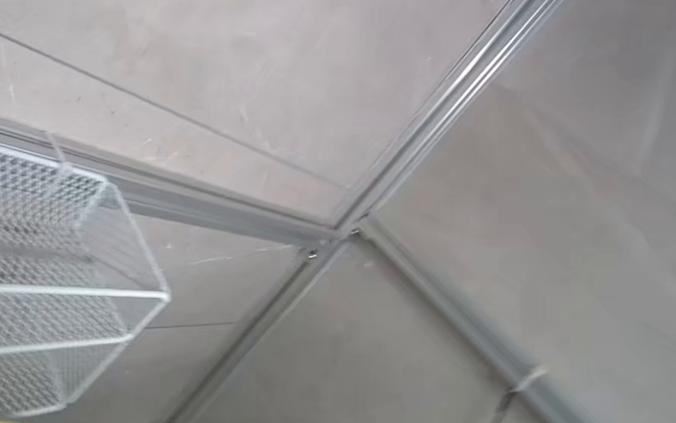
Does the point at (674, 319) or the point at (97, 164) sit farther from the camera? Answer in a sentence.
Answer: Of the pair the point at (674, 319) and the point at (97, 164), the one farther out is the point at (674, 319).
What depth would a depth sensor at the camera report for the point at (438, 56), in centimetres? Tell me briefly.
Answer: The point at (438, 56) is at a depth of 63.8 cm.
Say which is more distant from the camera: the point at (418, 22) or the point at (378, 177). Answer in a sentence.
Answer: In terms of distance to the camera, between the point at (418, 22) and the point at (378, 177) the larger belongs to the point at (378, 177).
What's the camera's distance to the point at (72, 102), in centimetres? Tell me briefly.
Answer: The point at (72, 102) is at a depth of 31.9 cm.
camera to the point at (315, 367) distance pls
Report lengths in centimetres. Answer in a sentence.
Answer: The estimated depth of the point at (315, 367) from the camera is 74.7 cm.
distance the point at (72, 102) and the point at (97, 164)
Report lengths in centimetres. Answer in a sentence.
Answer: The Euclidean distance from the point at (72, 102) to the point at (97, 164) measures 4.7 cm.
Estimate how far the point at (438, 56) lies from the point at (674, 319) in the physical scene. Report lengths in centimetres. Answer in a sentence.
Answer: The point at (438, 56) lies at a distance from the point at (674, 319) of about 35.0 cm.
